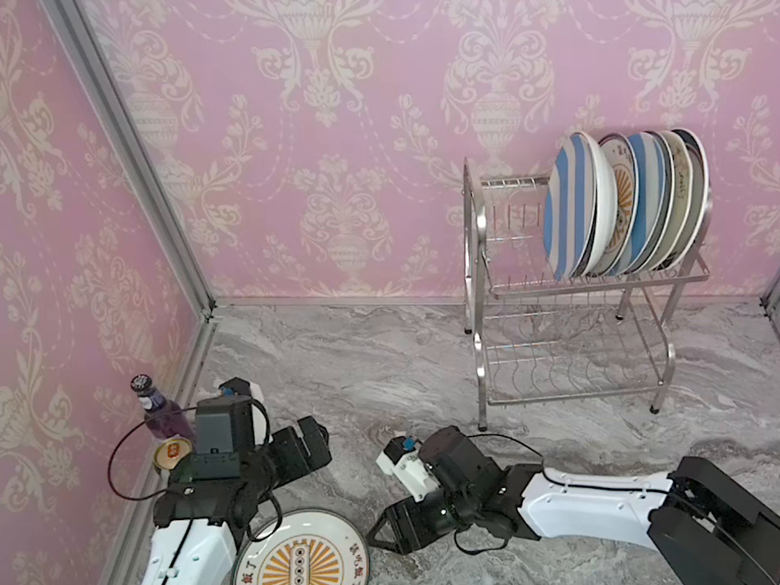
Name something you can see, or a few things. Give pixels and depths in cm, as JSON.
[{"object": "purple drink bottle", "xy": [164, 417], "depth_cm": 89.5}]
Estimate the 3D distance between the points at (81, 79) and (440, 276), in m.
0.672
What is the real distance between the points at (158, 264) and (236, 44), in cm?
44.4
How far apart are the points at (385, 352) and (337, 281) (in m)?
0.204
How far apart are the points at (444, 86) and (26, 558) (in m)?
0.880
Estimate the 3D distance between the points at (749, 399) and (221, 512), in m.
0.917
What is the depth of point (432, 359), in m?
1.146
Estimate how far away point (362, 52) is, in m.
0.886
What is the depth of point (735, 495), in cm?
53.2
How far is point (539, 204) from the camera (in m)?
0.934
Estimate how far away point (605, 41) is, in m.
0.870
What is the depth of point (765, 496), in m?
0.958
